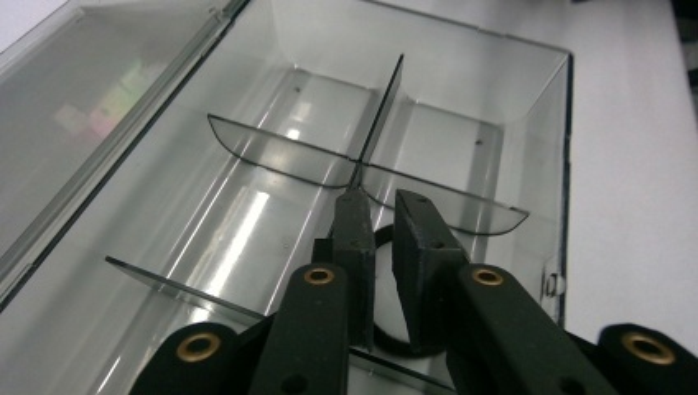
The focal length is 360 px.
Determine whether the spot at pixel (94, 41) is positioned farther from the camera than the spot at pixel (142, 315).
yes
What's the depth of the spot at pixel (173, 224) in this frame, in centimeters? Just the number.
13.8
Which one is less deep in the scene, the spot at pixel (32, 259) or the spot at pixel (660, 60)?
spot at pixel (32, 259)
